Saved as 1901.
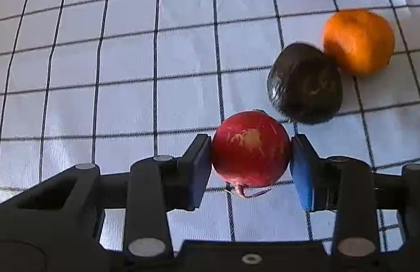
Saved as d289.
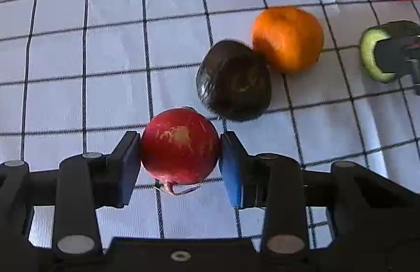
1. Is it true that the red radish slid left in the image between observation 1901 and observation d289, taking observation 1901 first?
yes
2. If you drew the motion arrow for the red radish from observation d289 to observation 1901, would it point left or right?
right
